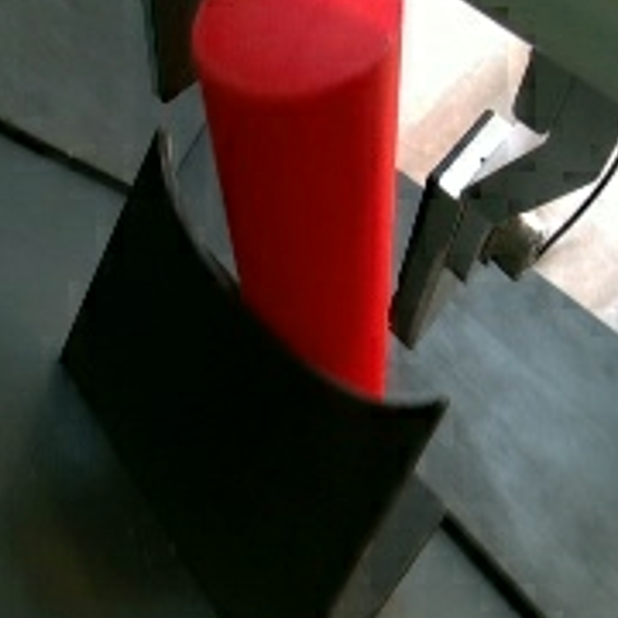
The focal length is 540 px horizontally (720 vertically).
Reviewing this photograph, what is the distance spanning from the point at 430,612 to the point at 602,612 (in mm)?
138

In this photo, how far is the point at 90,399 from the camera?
0.18 m

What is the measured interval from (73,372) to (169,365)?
0.152ft

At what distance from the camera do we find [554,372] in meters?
0.41

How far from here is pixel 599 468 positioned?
0.37 meters

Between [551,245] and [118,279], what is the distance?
18.07 inches

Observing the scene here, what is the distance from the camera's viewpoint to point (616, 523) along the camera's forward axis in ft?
1.16

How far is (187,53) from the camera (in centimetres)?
14.6

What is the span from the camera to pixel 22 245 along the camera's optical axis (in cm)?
24.3

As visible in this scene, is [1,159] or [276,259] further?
[1,159]

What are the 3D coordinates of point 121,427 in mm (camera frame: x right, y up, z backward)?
(-63, -30, -176)

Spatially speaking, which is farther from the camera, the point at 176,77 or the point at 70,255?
the point at 70,255

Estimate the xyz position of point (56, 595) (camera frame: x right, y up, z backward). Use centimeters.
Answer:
(-5.8, -5.0, -11.9)

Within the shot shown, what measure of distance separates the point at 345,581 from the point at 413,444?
3.2cm

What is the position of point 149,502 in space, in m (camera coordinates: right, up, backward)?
(-0.051, -0.046, -0.168)

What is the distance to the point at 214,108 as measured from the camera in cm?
12.0

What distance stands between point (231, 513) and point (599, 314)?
1.579ft

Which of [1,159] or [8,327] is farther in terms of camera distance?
[1,159]

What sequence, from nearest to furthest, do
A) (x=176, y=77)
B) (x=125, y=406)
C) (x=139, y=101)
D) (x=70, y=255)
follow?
1. (x=176, y=77)
2. (x=125, y=406)
3. (x=70, y=255)
4. (x=139, y=101)

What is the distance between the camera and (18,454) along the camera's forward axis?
0.467 ft

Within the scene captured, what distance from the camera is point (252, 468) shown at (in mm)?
153

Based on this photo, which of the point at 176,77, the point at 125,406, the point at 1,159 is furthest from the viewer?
the point at 1,159
